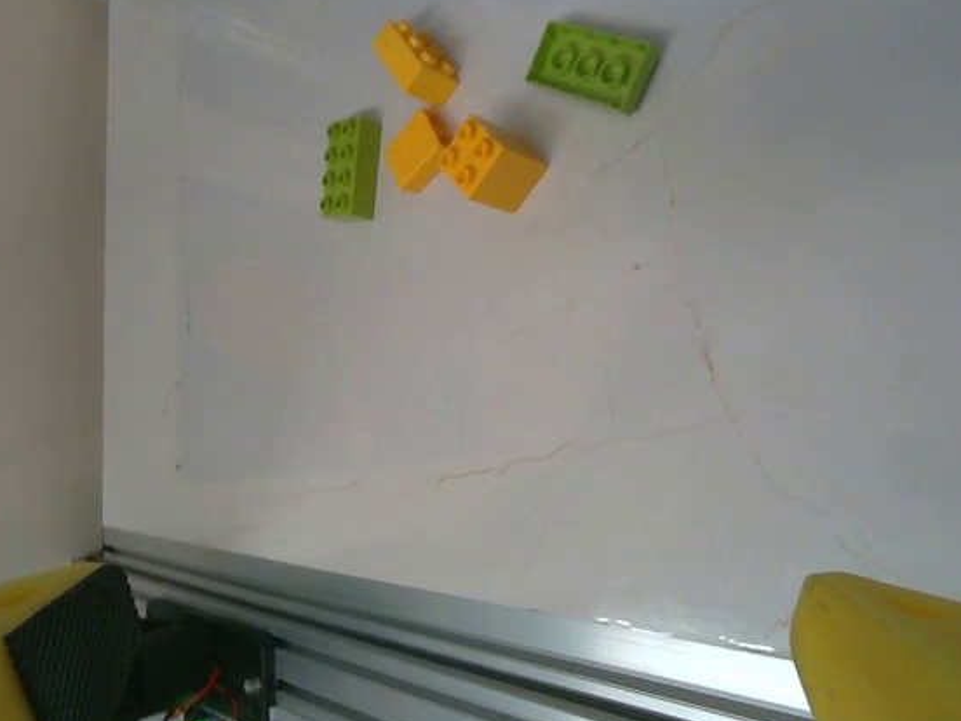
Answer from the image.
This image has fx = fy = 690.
**Which direction should the green brick at (603, 67) be nudged, left or right, to bring it sideways toward the orange-yellow brick at (416, 145) in the picture?**
left

**If you rotated the image a half turn, which side of the green brick at (603, 67) would the orange-yellow brick at (416, 145) be on, right or left?**
right

